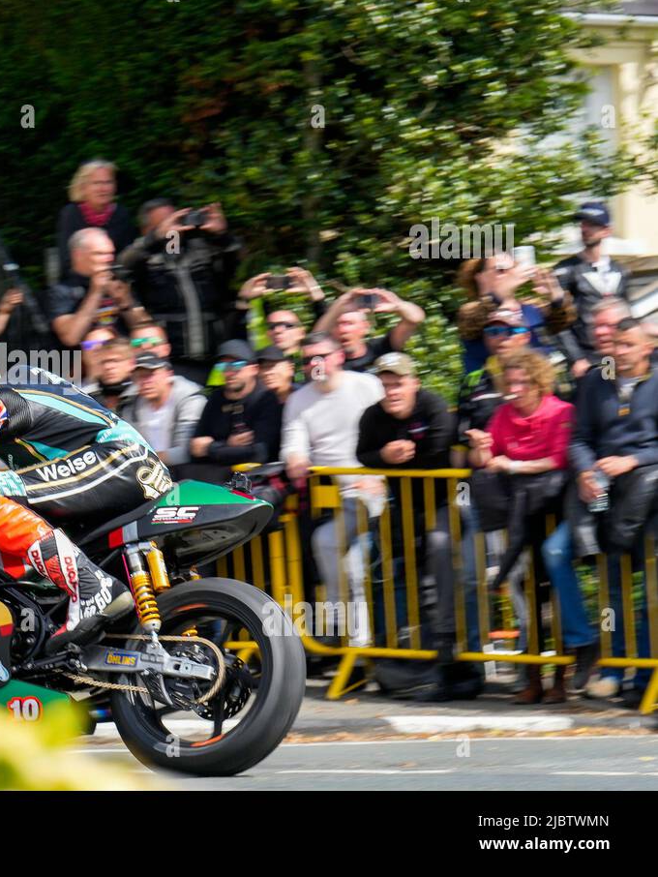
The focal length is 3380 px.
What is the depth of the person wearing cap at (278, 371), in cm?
1995.3
